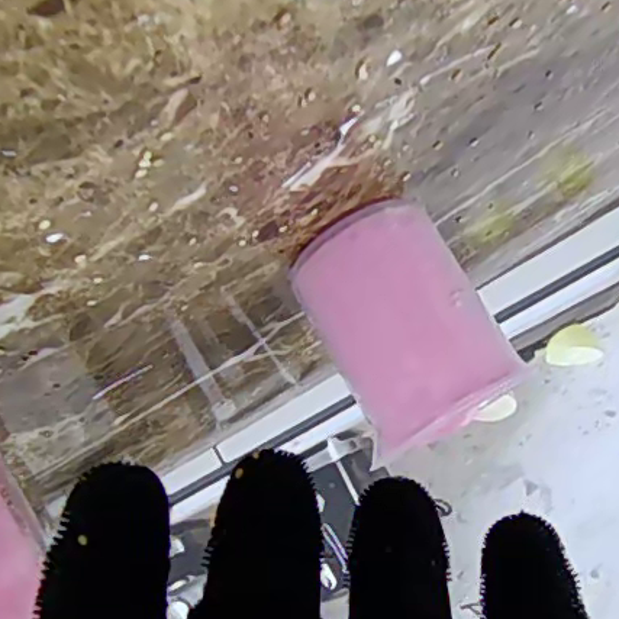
Query: is a 30 mm opening between the fingers wide enough for the pink container at (429, 363)? Return a boolean.
Result: False
Query: Should the pink container at (429, 363) be slid right or left to be centred horizontally, assuming the camera doesn't move?
Result: Left.
